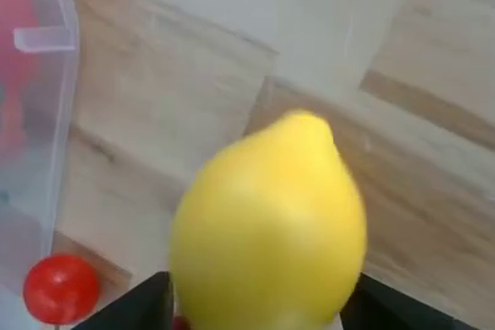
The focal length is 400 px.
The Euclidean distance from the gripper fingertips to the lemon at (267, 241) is 2.8 centimetres.
